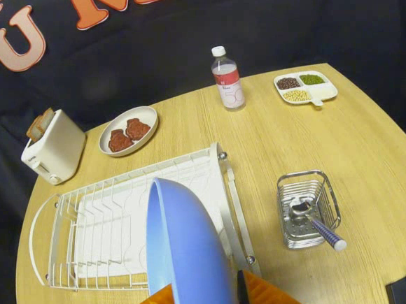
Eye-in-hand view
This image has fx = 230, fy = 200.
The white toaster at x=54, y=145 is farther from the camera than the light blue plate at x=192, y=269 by 45.9 centimetres.
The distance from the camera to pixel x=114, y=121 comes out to 67.9 centimetres.
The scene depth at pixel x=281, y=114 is 51.4 centimetres.
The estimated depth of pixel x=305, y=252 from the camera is 29.3 centimetres.
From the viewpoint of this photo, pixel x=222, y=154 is 39.7 centimetres away.
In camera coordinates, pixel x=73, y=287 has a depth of 34.7 centimetres.
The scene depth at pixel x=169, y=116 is 64.3 centimetres.
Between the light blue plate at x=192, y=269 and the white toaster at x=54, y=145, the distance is 62.0 centimetres.
